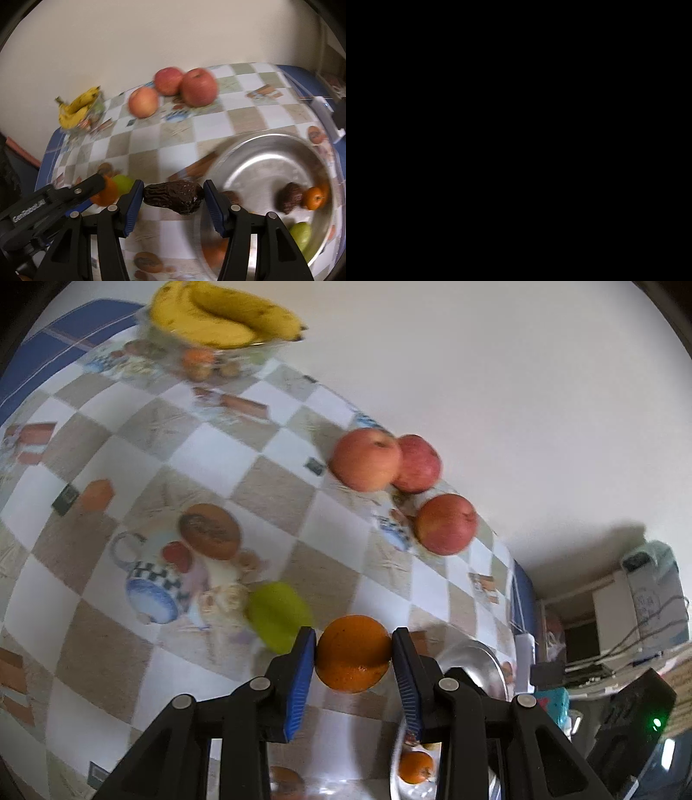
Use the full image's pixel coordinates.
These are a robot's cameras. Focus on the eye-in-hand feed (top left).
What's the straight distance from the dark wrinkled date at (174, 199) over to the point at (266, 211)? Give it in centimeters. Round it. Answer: Best guess: 14 cm.
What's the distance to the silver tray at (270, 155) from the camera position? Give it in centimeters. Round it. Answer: Roughly 16 cm from the viewpoint.
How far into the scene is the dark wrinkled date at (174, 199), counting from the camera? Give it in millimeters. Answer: Depth: 105 mm.
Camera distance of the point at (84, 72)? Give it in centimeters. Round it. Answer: About 31 cm.
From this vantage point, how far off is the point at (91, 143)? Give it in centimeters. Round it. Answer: Estimated at 32 cm.
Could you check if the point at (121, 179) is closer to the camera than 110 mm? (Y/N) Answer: N
